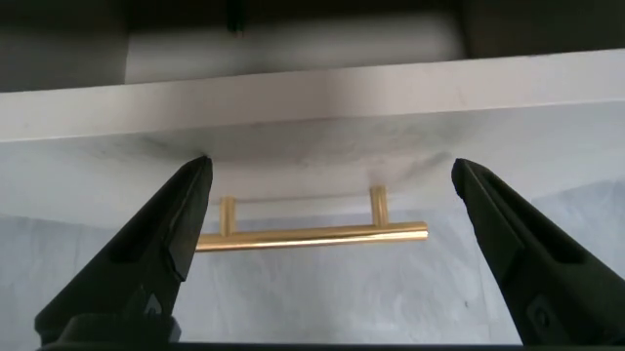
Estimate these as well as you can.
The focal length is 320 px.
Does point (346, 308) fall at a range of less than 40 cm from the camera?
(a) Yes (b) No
b
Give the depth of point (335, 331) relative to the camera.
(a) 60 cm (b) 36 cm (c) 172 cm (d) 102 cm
a
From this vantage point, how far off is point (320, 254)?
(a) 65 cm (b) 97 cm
a
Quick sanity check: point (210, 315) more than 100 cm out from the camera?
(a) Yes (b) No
b
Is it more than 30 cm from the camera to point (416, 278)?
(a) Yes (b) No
a
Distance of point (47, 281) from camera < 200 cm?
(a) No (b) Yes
b
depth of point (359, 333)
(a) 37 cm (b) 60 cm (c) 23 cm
b
